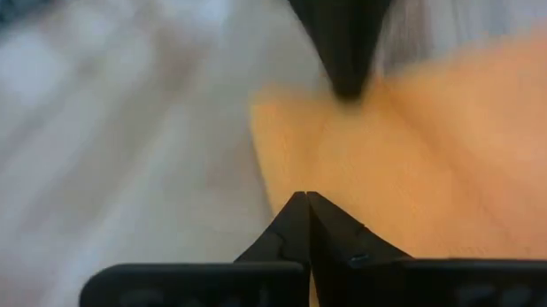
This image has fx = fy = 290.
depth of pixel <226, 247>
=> around 147 mm
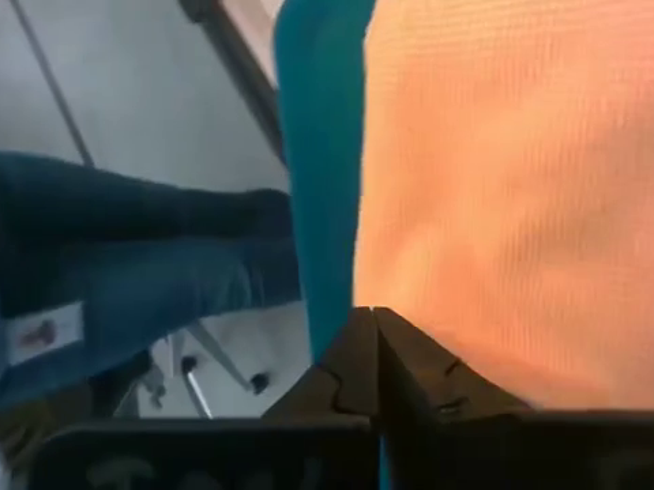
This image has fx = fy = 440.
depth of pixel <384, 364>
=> around 86 mm
